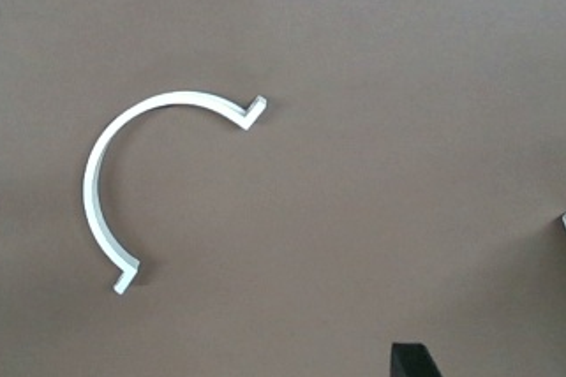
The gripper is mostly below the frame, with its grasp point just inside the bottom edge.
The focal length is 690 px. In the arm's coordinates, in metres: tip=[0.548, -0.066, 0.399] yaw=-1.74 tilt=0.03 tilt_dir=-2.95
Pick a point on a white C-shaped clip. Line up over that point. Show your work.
White C-shaped clip: pixel (242, 117)
Where the gripper would land: (217, 120)
Error right in the picture ≈ 0.021 m
Error up in the picture ≈ 0.005 m
Picture right, in the arm's axes = (cos(yaw), sin(yaw)) = (cos(-1.74), sin(-1.74)) = (-0.168, -0.986)
Picture up, in the arm's axes = (-sin(yaw), cos(yaw)) = (0.986, -0.168)
Move = error right × picture right + error up × picture up = 0.021 × (-0.168, -0.986) + 0.005 × (0.986, -0.168) = (0.001, -0.022) m
Target = tip + move = (0.548, -0.066) + (0.001, -0.022) = (0.549, -0.088) m
Distance to move = √(0.001² + (-0.022)²) = 0.022 m
Lined up before the move (within 0.02 m)? 0.022 ≥ 0.02, so no
